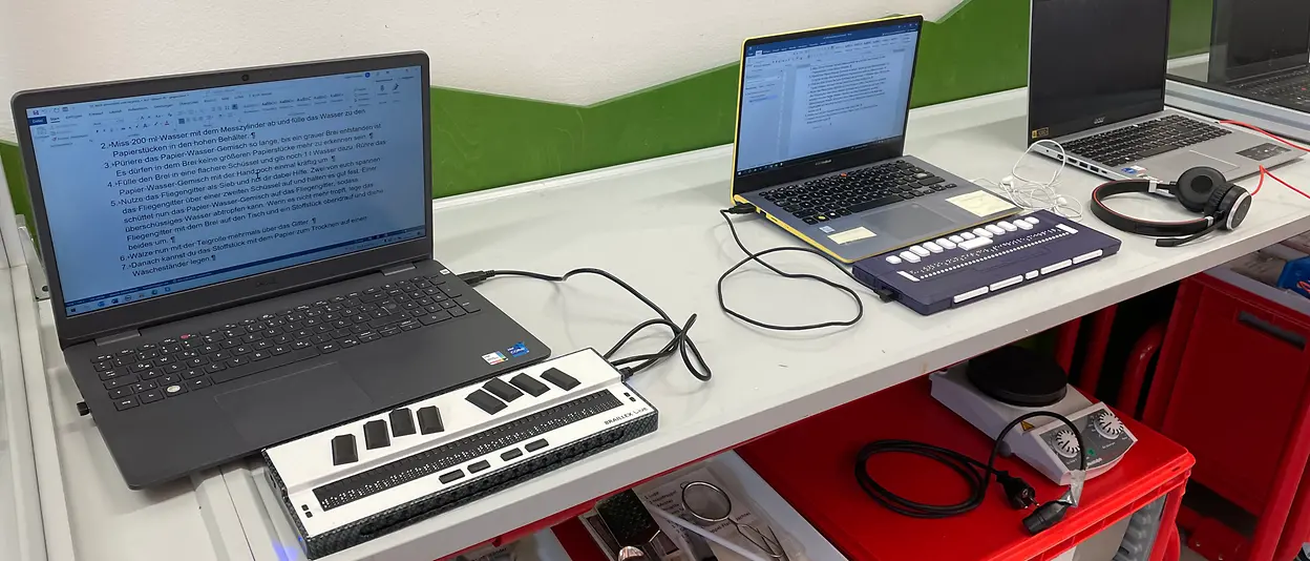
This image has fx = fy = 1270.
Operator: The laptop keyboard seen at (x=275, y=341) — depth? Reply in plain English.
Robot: 1.12 m.
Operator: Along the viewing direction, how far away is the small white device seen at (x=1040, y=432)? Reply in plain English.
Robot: Estimated at 1.45 m.
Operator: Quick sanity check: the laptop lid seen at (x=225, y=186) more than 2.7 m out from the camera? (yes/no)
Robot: No
